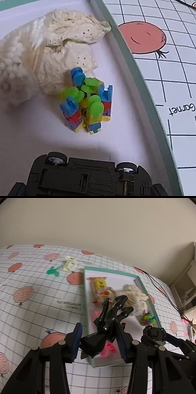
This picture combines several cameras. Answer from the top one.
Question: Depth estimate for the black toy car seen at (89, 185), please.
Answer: 10.2 cm

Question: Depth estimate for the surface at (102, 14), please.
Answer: 22.1 cm

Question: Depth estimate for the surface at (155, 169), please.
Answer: 13.9 cm

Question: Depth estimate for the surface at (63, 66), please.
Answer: 15.7 cm

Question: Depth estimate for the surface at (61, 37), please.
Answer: 16.8 cm

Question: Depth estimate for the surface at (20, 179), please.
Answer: 13.5 cm

